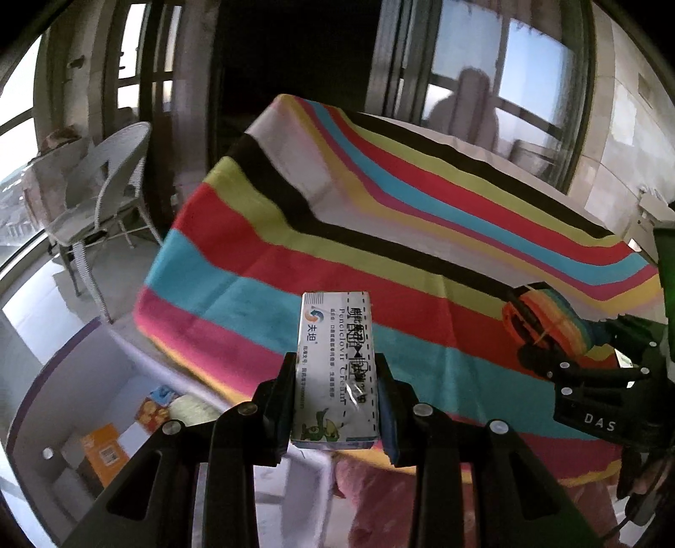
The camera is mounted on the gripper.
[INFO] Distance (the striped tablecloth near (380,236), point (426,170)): 27.4 cm
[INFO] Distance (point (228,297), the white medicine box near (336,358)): 16.0 cm
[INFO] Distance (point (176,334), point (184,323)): 1.5 cm
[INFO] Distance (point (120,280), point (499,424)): 152.8 cm
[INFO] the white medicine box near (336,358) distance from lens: 10.4 cm
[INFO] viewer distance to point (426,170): 50.3 cm
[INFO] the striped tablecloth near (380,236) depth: 35.9 cm
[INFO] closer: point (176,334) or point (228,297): point (176,334)
